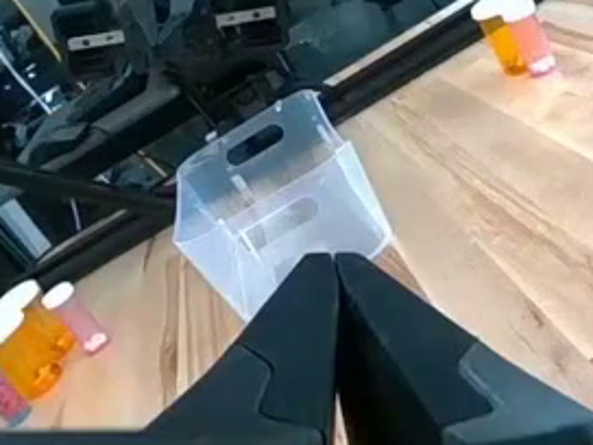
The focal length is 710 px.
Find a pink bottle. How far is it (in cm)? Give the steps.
Position in the image: (517, 14)
Endpoints: (515, 1), (542, 74)
Size in pixels = √((542 − 515)² + (74 − 1)²) = 78 px
True size ≈ 6.7 cm
Depth = focal length × true size ÷ size in pixels = 710 × 6.7 ÷ 78 = 61.0 cm
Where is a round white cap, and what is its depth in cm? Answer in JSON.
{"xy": [20, 297], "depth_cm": 61.7}
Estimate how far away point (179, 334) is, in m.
0.545
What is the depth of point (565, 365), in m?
0.321
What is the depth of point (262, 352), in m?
0.071
